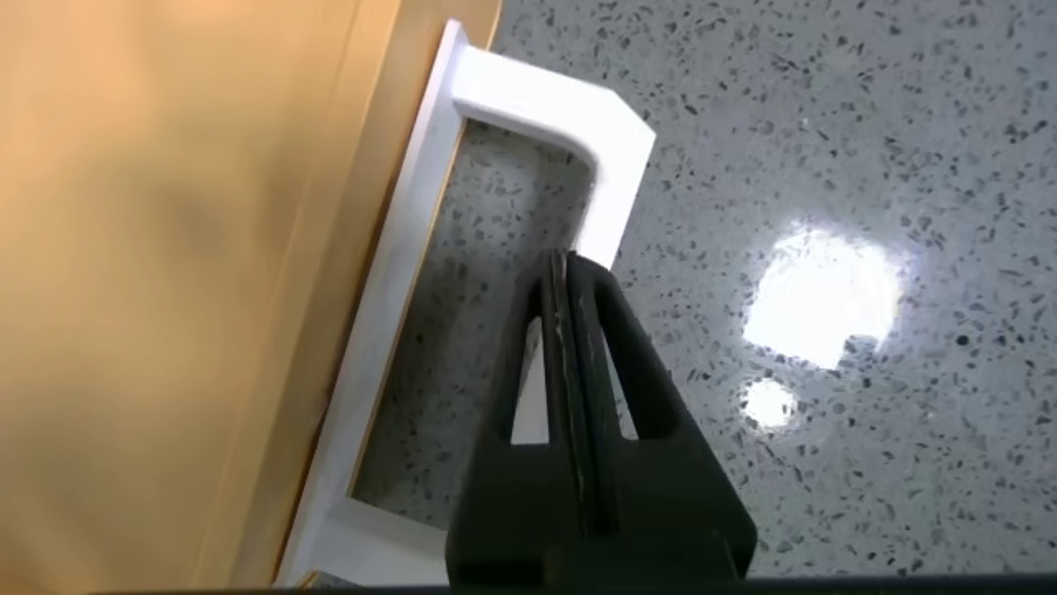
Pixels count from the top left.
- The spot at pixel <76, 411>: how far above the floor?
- 7.1 centimetres
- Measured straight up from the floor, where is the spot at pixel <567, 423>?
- 8.4 centimetres
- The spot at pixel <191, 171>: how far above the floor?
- 7.2 centimetres
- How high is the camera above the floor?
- 17.7 centimetres
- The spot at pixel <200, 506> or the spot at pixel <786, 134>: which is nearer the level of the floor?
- the spot at pixel <786, 134>
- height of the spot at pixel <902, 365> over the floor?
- 0.0 centimetres
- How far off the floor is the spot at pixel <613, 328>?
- 6.3 centimetres
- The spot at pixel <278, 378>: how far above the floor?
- 7.5 centimetres
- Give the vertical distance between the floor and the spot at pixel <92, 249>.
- 7.1 centimetres
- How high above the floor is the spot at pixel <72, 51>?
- 7.1 centimetres
